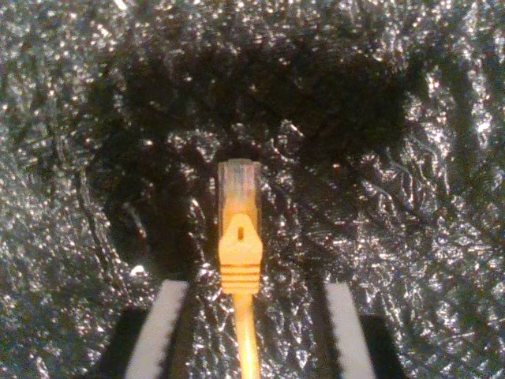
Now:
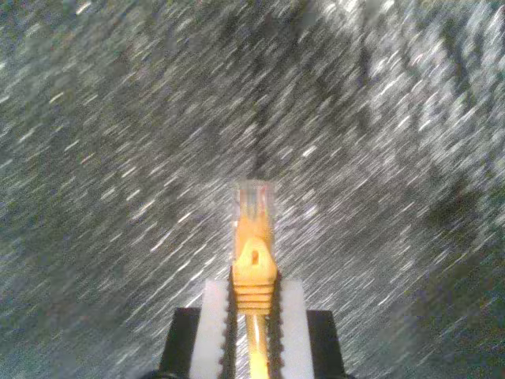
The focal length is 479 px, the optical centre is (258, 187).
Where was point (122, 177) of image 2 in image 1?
out of view
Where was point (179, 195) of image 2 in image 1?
out of view
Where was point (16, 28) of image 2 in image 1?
out of view
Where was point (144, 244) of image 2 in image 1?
out of view
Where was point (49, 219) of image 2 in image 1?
out of view
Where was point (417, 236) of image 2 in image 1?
out of view
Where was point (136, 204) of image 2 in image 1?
out of view
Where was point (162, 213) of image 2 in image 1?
out of view
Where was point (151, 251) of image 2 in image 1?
out of view
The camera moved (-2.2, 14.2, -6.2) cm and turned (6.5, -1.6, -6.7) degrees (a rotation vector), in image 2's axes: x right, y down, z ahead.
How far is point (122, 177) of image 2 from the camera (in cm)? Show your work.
In image 1: out of view, so can't triangulate
Depth by eye ≈ 23.9 cm
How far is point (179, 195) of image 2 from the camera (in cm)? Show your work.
In image 1: out of view, so can't triangulate
Depth by eye ≈ 24.4 cm
